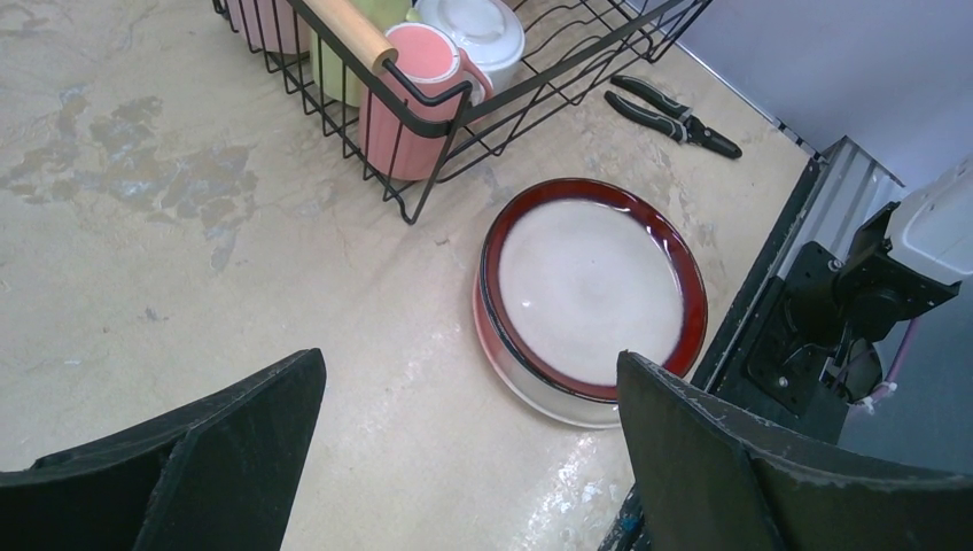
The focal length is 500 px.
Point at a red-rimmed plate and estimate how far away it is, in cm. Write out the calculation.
Location: (589, 280)
Endpoints: (494, 222), (693, 362)
Span in pixels = sqrt((693 - 494)**2 + (362 - 222)**2) = 243 px
Physical span ~ 20.1 cm
Distance from the camera = focal length * physical span / span in pixels = 500 * 20.1 / 243 = 41.4 cm
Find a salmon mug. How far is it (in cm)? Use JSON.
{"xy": [434, 62], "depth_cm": 34.8}
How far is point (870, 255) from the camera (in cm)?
38.7
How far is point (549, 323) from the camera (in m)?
0.404
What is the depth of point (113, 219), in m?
0.375
